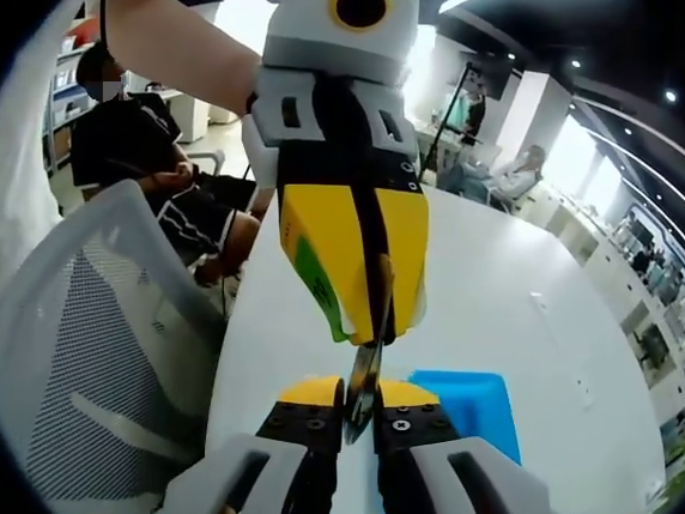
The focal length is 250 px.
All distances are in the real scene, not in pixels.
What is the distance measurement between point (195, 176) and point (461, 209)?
944mm

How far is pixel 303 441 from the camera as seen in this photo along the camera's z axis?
0.060m

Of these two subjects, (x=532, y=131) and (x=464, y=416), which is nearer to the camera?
(x=464, y=416)

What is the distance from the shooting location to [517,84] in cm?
274.4

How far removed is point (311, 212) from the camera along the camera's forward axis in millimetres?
69

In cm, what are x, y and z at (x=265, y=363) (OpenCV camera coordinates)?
(-8.1, 10.8, 23.6)

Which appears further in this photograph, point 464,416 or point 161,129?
point 161,129

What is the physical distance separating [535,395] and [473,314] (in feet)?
0.574

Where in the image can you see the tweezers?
(364, 385)

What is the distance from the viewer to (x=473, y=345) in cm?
31.1

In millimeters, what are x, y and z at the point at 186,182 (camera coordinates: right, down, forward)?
(-546, -260, 734)

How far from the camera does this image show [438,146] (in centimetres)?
201.5

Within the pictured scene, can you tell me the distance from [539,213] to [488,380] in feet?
10.568

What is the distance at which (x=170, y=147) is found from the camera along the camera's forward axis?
0.761 meters

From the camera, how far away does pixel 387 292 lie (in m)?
0.064

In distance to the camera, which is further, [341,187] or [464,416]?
[464,416]

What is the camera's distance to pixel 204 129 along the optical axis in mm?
2744

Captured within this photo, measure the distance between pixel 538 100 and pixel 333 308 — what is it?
4.456m
